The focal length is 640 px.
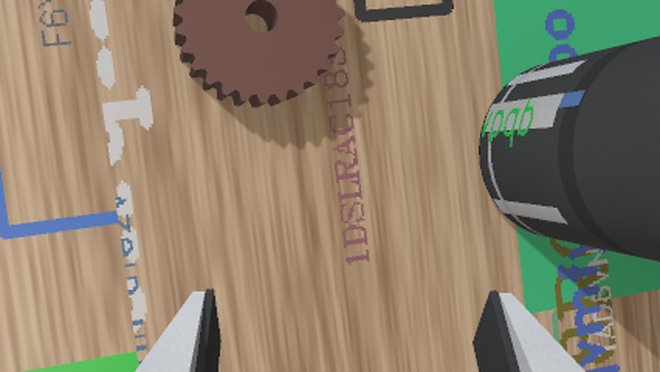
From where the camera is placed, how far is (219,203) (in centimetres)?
17.9

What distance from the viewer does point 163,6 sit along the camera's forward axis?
0.566ft

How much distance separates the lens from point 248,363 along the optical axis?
0.183 meters

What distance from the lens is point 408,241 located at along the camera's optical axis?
19.3 centimetres

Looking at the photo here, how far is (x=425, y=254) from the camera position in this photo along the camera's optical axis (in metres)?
0.195

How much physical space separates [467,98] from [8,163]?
0.131 m

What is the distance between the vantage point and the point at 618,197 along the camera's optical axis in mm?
139

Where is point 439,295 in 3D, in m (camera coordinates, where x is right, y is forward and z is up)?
(0.033, 0.197, -0.033)

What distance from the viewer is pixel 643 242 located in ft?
0.465

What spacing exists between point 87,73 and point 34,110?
0.017 metres

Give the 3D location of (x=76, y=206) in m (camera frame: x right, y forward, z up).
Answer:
(-0.068, 0.169, -0.006)

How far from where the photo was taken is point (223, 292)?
180mm
